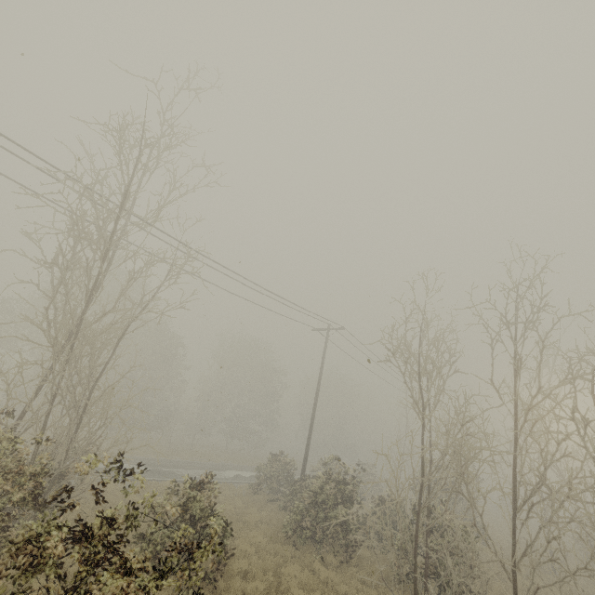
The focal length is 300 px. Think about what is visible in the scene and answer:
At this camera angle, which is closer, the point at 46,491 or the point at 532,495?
the point at 532,495

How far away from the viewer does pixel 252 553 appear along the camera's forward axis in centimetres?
1141

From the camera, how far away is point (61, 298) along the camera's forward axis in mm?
13383

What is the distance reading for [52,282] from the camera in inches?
417

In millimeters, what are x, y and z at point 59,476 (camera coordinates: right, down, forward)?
(-8216, 6166, 10250)

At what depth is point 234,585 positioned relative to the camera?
27.8 ft

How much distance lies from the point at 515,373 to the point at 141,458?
87.7 ft

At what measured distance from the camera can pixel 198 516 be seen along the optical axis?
873 cm

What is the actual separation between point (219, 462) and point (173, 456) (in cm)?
513

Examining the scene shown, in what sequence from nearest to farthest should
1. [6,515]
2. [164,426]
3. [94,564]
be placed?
[94,564] → [6,515] → [164,426]

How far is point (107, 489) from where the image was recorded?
14.5 meters

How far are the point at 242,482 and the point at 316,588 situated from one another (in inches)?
643

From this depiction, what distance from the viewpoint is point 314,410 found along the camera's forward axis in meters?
19.9

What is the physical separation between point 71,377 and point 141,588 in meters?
9.30

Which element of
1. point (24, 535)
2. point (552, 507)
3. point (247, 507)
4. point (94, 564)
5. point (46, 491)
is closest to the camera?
point (24, 535)

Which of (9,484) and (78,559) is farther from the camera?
(9,484)

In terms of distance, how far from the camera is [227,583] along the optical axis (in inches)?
338

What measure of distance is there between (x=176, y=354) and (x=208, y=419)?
946 cm

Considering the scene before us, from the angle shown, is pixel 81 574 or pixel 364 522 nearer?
pixel 81 574
